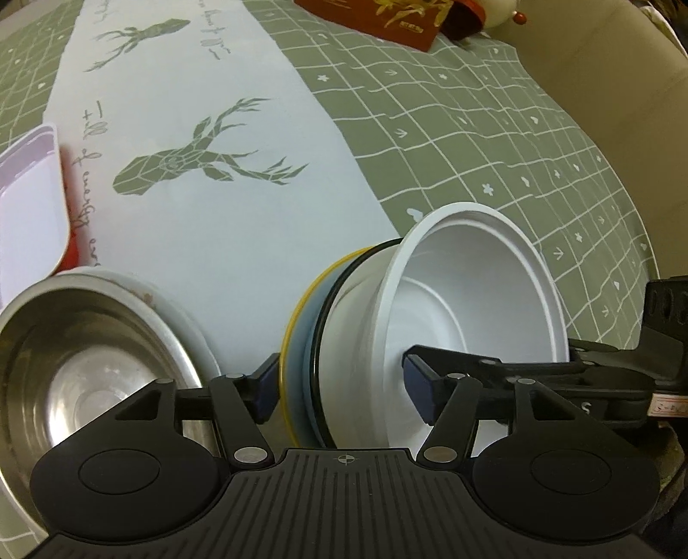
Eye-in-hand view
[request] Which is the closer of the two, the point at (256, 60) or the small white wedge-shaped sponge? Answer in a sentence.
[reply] I can't answer that: there isn't a small white wedge-shaped sponge in the photo.
[request] The point at (505, 195) is how far from the camera? Answer in a sentence.
[reply] It's 12 inches away.
[request] How far into the scene is the point at (203, 256), counting from the camera? Answer in a sentence.
[reply] Its depth is about 8 inches.
[request] At which pixel can you see the steel bowl, and how far away, in inches?
[reply] (81, 365), 6 inches
[request] Where in the image can you see a white bowl?
[reply] (469, 319)
